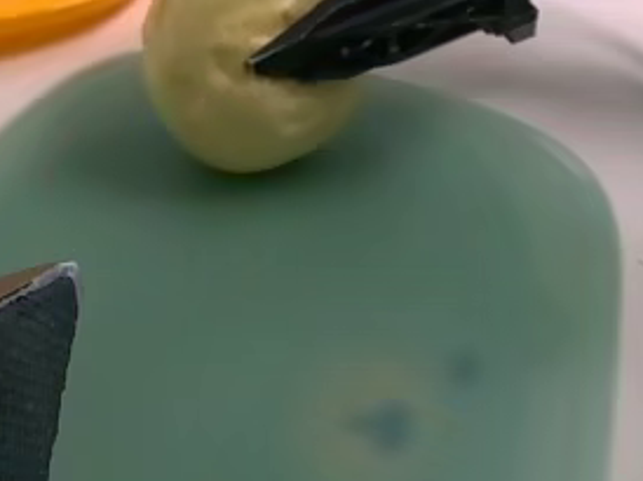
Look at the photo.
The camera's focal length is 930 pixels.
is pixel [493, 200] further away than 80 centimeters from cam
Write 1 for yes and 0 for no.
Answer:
0
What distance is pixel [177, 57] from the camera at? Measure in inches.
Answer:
~11.0 inches
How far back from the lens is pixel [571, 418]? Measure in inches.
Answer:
~9.8 inches
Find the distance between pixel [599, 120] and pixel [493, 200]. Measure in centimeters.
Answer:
~7.3 centimeters
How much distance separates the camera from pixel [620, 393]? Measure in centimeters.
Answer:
~25.8 centimeters
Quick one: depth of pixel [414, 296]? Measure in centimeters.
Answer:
~27.5 centimeters
